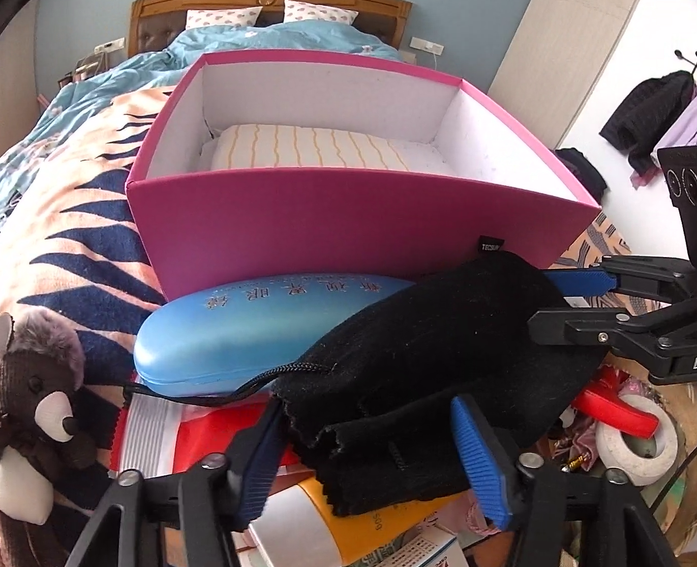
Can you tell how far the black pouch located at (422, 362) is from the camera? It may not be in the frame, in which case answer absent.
0.115 m.
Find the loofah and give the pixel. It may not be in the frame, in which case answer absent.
absent
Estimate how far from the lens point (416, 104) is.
0.330 m.
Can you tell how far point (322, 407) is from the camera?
0.096 m.
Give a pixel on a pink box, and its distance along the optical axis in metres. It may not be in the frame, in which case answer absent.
(350, 225), 0.142 m
